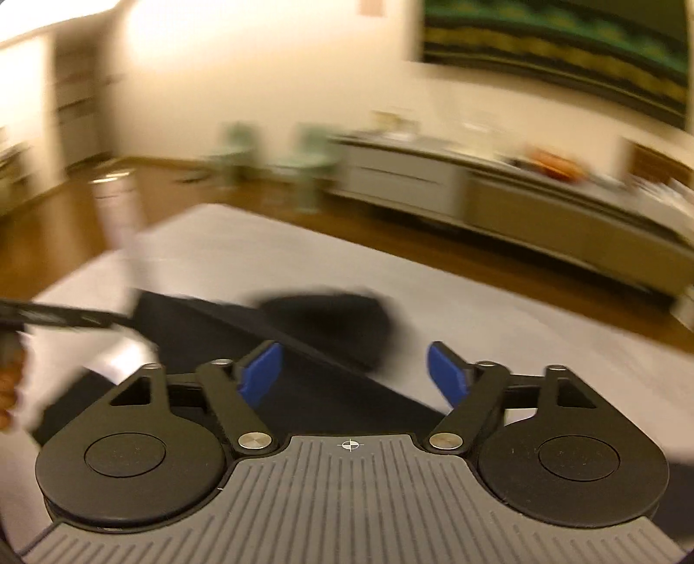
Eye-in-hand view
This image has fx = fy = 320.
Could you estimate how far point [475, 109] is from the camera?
Estimated at 51.9 inches.
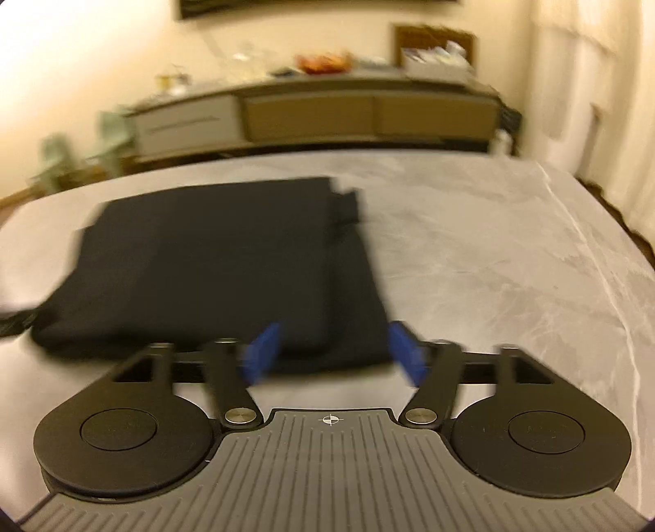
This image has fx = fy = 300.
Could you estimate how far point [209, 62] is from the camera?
Estimated at 51.0 inches.
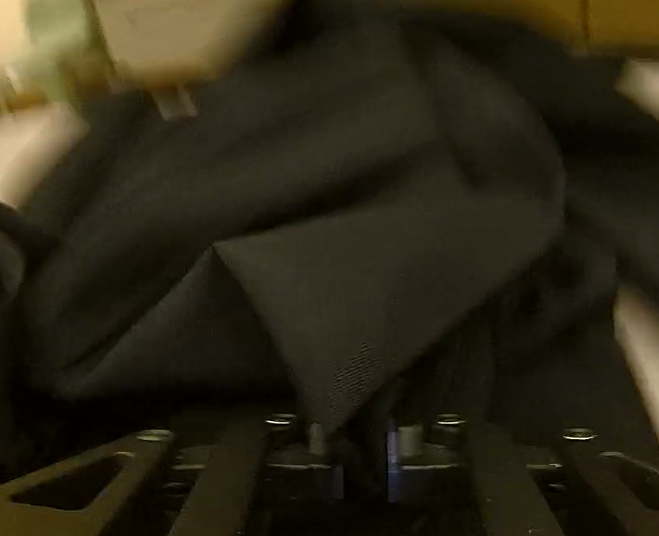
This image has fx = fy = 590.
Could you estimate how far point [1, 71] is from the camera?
Estimated at 75.4 inches.
